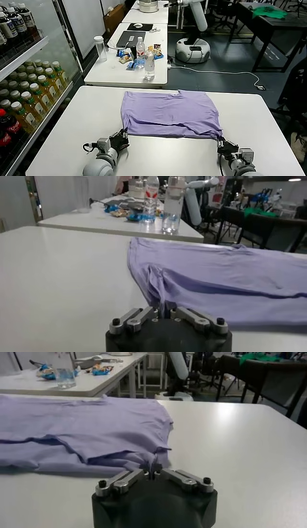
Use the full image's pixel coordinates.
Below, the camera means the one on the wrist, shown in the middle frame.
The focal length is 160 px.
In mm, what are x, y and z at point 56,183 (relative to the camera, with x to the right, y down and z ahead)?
(-1167, -998, 1887)

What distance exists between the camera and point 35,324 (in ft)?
0.577

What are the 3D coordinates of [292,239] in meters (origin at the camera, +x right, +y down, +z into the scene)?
(1.869, -0.375, 2.118)

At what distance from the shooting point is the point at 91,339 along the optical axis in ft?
0.550

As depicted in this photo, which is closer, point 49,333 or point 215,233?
point 49,333

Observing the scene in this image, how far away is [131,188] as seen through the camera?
6.488ft

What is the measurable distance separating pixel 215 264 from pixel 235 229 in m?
4.261

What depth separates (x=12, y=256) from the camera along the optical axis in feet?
0.994

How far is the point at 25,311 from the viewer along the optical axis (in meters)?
0.190

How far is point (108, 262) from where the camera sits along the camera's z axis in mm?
328

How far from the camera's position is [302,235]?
2.022 metres

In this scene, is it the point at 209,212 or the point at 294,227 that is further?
the point at 209,212

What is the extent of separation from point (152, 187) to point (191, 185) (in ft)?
4.318

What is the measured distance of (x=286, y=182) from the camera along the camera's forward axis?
21.440ft

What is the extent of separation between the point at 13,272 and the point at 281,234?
2.852 m

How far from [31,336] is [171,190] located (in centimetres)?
55.6
